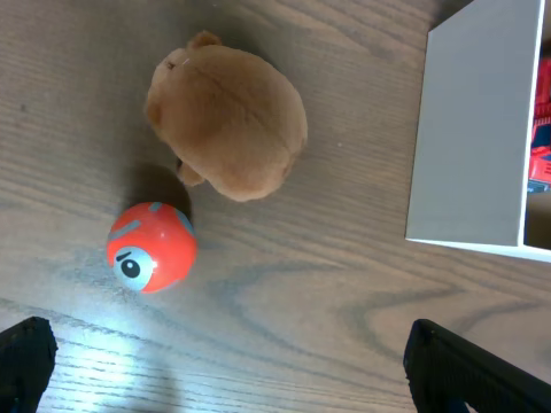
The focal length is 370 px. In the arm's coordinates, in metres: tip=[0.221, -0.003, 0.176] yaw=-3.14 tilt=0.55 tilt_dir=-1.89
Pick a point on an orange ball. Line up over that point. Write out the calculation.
Orange ball: at (153, 248)
Where the gripper would land: (179, 274)
Gap right in the picture ≈ -0.017 m
Gap up in the picture ≈ 0.016 m
Picture right, in the arm's axes = (cos(yaw), sin(yaw)) = (cos(-3.14), sin(-3.14)) = (-1.000, -0.002)
Picture up, in the arm's axes = (-sin(yaw), cos(yaw)) = (0.002, -1.000)
Move = gap right * picture right + gap up * picture up = -0.017 * (-1.000, -0.002) + 0.016 * (0.002, -1.000) = (0.017, -0.016) m
New position = tip + move = (0.221, -0.003) + (0.017, -0.016) = (0.238, -0.019) m
Distance to move = sqrt(0.017^2 + (-0.016)^2) = 0.023 m
Lined up to begin with (within 0.02 m)? 0.023 >= 0.02, so no
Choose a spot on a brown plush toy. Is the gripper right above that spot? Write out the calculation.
Brown plush toy: at (229, 121)
Where the gripper would land: (179, 274)
Gap right in the picture ≈ 0.024 m
Gap up in the picture ≈ 0.090 m
Picture right, in the arm's axes = (cos(yaw), sin(yaw)) = (cos(-3.14), sin(-3.14)) = (-1.000, -0.002)
Picture up, in the arm's axes = (-sin(yaw), cos(yaw)) = (0.002, -1.000)
Move = gap right * picture right + gap up * picture up = 0.024 * (-1.000, -0.002) + 0.090 * (0.002, -1.000) = (-0.024, -0.090) m
New position = tip + move = (0.221, -0.003) + (-0.024, -0.090) = (0.197, -0.093) m
Distance to move = sqrt((-0.024)^2 + (-0.090)^2) = 0.093 m
Lined up (within 0.02 m)? 0.093 >= 0.02, so no
